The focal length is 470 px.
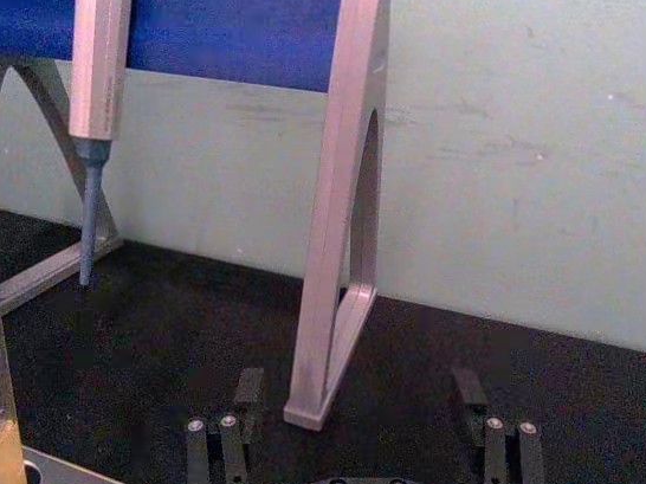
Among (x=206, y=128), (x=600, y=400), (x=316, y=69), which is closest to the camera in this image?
(x=316, y=69)

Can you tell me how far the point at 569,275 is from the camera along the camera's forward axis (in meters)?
0.388

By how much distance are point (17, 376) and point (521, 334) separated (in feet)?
1.282

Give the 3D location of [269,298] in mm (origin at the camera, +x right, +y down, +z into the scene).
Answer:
(-49, 52, 431)

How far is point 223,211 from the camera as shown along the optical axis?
0.472 metres

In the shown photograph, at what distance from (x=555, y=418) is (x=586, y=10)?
0.928 feet

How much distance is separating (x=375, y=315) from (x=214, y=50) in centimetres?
25.0

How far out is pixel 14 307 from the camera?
0.398 m

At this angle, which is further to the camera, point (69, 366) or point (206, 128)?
point (206, 128)

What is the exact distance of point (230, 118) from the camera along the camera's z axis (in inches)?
16.83

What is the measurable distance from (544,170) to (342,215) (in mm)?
194

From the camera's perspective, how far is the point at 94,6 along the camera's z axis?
0.263 meters

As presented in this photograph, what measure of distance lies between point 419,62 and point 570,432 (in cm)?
28.7

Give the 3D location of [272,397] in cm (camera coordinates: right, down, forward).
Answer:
(-3.5, 10.8, 32.6)

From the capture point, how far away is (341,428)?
0.304 meters

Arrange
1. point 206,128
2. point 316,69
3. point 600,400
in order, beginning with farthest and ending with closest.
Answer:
point 206,128 > point 600,400 > point 316,69

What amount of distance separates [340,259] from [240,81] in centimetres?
12.2

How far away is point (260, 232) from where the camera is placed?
0.469 m

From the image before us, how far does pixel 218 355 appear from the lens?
361 millimetres

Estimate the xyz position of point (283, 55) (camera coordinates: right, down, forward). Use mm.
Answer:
(-23, -107, 266)

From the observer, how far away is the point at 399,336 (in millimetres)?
385

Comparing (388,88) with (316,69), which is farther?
(388,88)
